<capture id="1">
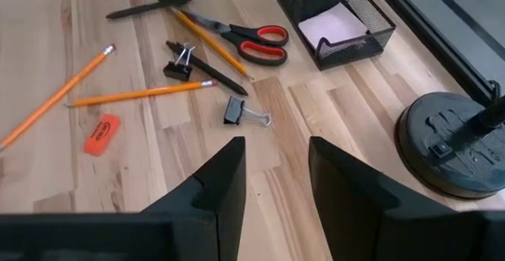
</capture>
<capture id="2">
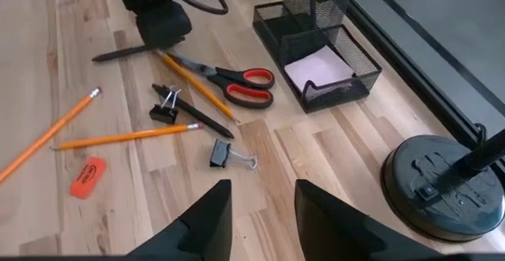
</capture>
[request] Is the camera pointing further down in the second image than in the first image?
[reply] no
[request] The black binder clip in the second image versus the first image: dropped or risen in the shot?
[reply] dropped
